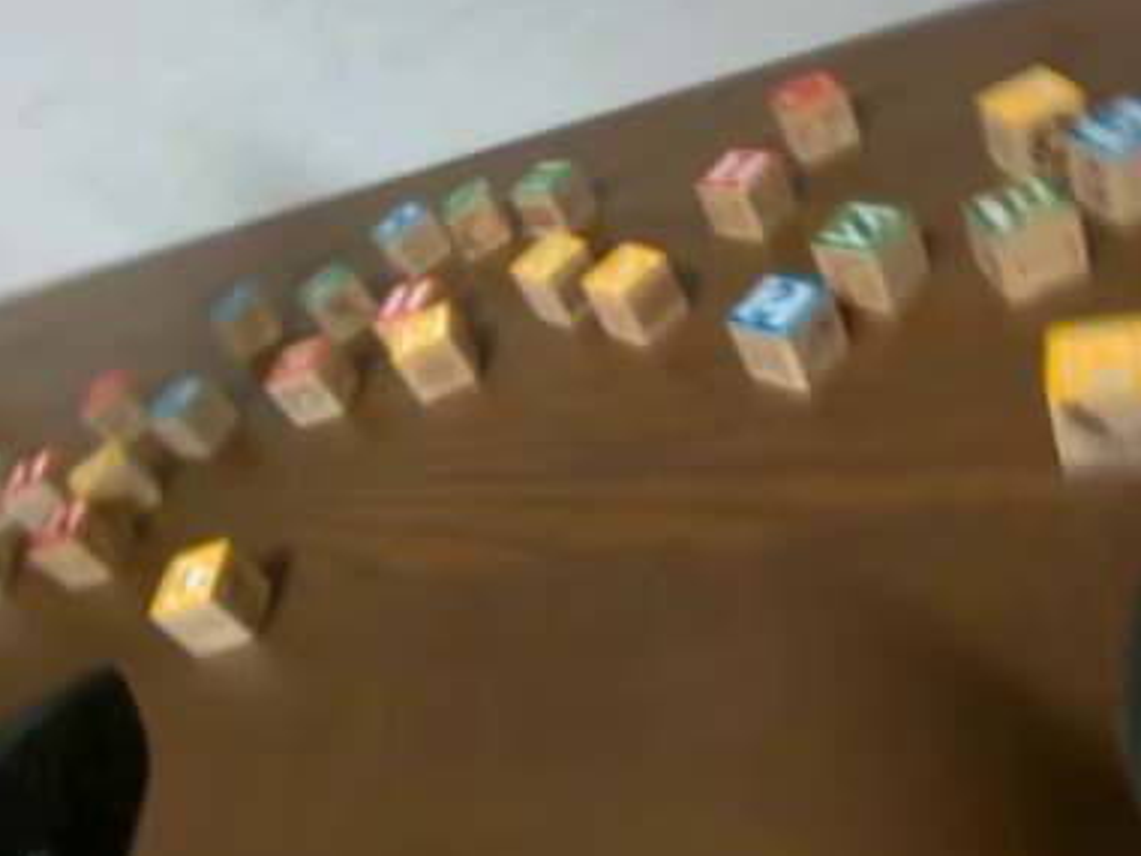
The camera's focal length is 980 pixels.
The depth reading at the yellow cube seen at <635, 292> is 41.3 centimeters.
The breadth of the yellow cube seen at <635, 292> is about 3.8 centimeters.
